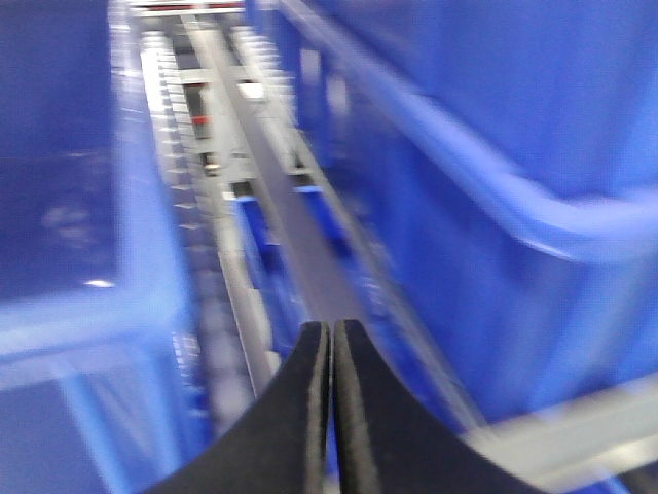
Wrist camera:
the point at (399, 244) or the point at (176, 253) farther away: the point at (399, 244)
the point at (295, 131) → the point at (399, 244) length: 12.3 in
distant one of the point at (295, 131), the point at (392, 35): the point at (295, 131)
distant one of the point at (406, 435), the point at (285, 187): the point at (285, 187)
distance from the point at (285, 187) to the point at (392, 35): 7.2 in
